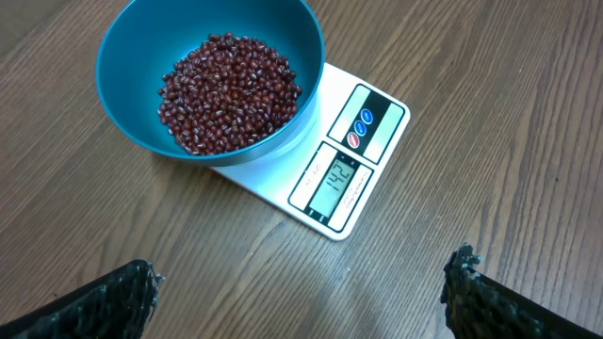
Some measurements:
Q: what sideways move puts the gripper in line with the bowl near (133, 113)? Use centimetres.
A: Estimate: 13.3 cm to the left.
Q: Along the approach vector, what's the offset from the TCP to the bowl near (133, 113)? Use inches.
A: 6.4 in from the fingertips.
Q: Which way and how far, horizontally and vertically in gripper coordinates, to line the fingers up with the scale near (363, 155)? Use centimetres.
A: The alignment correction needed for the scale near (363, 155) in the gripper frame is 5.6 cm to the right and 4.1 cm down.
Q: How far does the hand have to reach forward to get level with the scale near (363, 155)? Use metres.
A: 0.193 m from the fingertips.
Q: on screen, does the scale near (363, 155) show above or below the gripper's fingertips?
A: The scale near (363, 155) appears above the gripper's fingertips in the photo.
